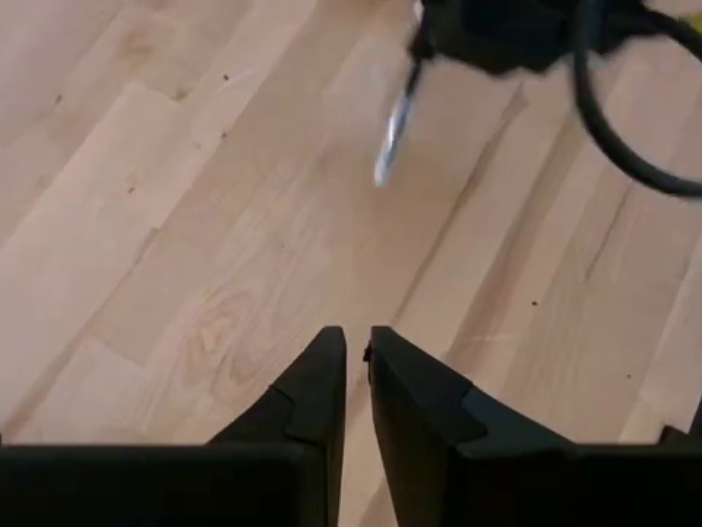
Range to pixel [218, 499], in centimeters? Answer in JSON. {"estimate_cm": 3.6}
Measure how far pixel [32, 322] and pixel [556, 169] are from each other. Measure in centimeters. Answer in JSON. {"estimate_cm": 42.9}
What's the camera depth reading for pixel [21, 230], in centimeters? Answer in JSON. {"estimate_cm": 33.7}
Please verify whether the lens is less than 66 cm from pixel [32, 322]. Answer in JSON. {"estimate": true}
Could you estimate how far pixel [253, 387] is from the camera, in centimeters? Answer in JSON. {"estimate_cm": 33.6}
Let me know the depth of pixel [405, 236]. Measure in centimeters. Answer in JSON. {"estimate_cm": 37.9}
